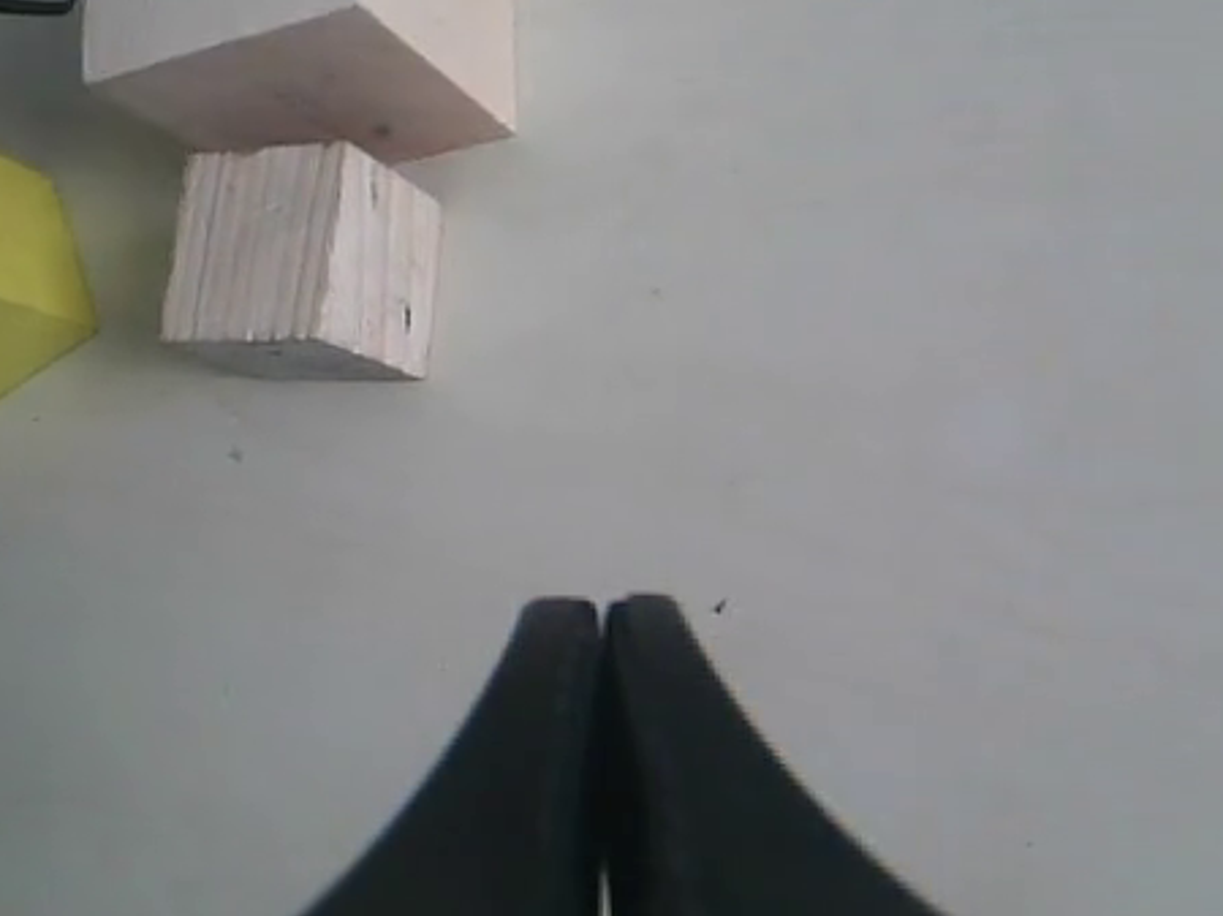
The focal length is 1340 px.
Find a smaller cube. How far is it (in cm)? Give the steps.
Location: (308, 243)
Edge pixels: (176, 257), (437, 264)
Apparent size = √((437 − 176)² + (264 − 257)²) = 261 px
Real size ≈ 6.5 cm
Depth = focal length × real size / apparent size = 1340 × 6.5 / 261 = 33.4 cm
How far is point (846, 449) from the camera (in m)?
0.305
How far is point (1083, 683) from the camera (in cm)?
27.4
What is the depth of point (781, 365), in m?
0.316
